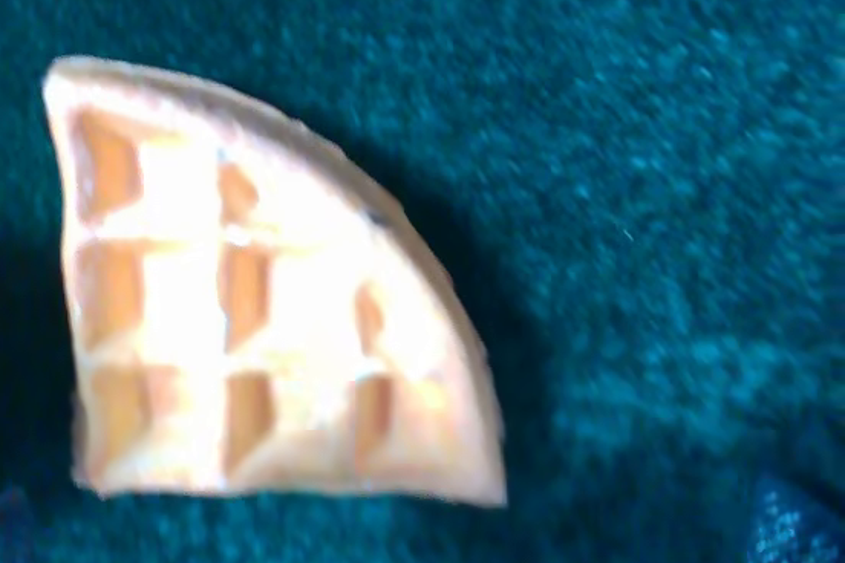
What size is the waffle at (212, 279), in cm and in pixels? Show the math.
True size ≈ 6.7 cm
Edges: (63, 276), (450, 285)
Size in the image = √((450 - 63)² + (285 - 276)²) = 387 px
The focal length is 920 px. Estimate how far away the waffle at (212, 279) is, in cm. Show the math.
Depth = focal length × true size / size in the image = 920 × 6.7 / 387 = 15.9 cm
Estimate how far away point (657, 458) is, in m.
0.202
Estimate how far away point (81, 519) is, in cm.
20.6
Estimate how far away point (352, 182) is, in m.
0.159
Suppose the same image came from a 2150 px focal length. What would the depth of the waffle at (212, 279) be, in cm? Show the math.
Depth = focal length × true size / size in the image = 2150 × 6.7 / 387 = 37.2 cm
